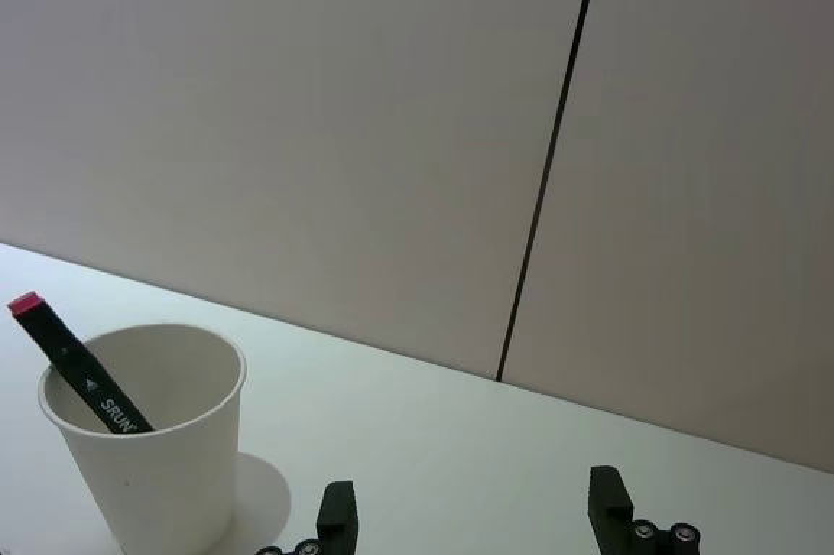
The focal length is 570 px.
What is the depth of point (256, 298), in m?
0.516
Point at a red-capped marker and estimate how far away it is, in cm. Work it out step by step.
Pixel: (91, 372)
Edge pixels: (66, 379), (93, 356)
Size in the image = √((93 − 66)² + (379 − 356)²) = 35 px
Actual size ≈ 1.5 cm
Depth = focal length × actual size / size in the image = 570 × 1.5 / 35 = 24.4 cm
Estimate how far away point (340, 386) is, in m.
0.461
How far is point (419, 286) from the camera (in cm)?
46.7
